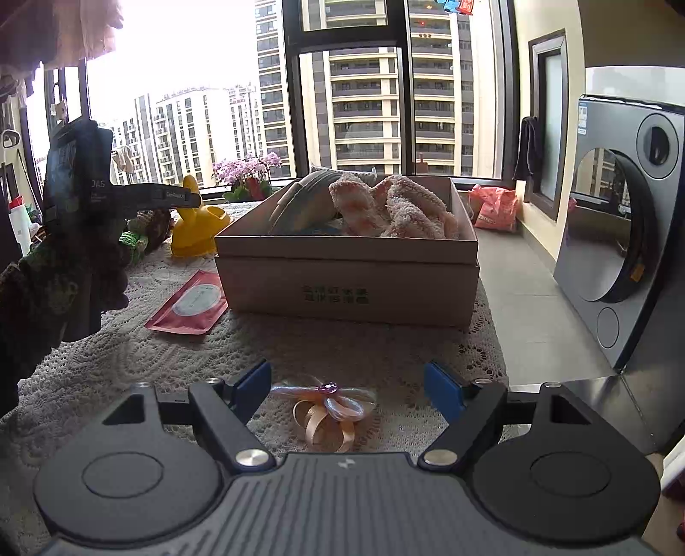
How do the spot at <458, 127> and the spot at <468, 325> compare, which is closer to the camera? the spot at <468, 325>
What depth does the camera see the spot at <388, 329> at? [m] about 0.231 metres
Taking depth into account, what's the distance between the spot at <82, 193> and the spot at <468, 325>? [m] about 0.313 metres
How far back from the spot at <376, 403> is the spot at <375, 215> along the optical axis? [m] about 0.068 metres
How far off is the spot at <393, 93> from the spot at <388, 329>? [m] about 1.881 metres
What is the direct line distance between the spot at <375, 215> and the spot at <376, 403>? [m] about 0.141 metres
